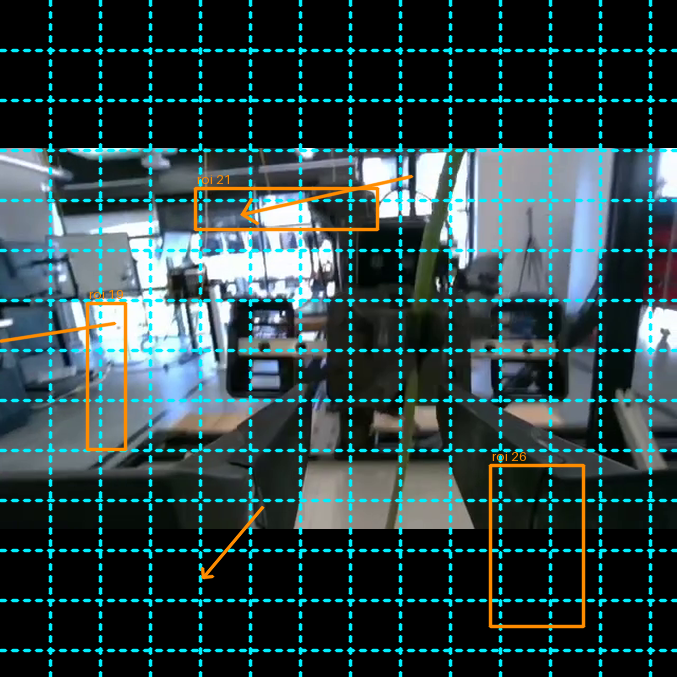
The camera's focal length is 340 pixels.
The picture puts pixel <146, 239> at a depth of 13 ft.
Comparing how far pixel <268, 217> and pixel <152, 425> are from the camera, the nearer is pixel <152, 425>.
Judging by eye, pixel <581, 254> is 12 ft from the camera.
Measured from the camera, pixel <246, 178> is 13 ft away.
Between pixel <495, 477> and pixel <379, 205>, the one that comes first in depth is pixel <495, 477>.
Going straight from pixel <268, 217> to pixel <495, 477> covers 14 ft.
